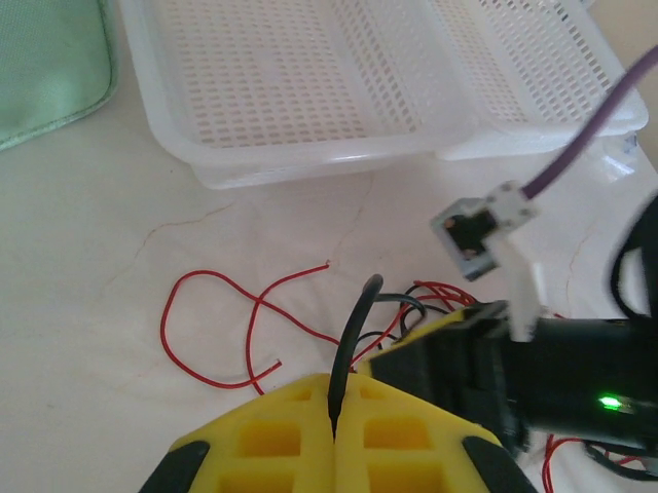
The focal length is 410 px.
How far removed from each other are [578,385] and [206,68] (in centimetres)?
39.2

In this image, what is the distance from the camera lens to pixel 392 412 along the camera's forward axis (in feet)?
0.238

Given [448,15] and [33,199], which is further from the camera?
[448,15]

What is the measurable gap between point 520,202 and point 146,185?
285 millimetres

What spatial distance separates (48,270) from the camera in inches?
11.31

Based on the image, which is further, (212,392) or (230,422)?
(212,392)

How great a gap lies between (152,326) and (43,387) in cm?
7.4

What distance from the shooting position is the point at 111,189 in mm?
324

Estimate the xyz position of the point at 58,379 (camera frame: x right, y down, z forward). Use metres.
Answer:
(-0.180, 0.089, 0.265)

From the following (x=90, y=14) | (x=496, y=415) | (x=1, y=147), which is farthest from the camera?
(x=1, y=147)

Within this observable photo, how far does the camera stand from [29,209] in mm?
298

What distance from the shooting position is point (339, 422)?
0.228 ft

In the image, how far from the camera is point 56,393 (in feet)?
0.858

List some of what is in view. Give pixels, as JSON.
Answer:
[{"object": "black cable", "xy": [345, 339]}]

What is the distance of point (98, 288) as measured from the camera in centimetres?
29.4

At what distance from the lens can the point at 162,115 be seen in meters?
0.247

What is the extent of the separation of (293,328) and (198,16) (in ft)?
1.085

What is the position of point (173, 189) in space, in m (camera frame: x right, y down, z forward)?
(-0.132, -0.048, 0.341)
